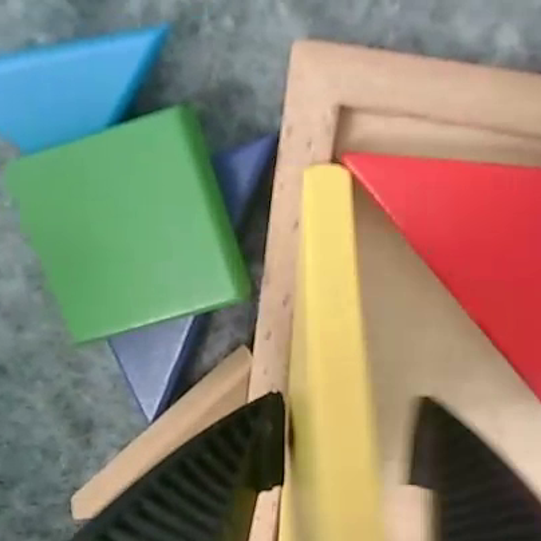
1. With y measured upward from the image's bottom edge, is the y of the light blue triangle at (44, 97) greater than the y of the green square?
yes
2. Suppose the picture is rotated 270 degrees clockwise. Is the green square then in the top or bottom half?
bottom
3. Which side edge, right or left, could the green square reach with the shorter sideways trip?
left
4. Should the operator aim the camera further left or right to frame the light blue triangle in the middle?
left
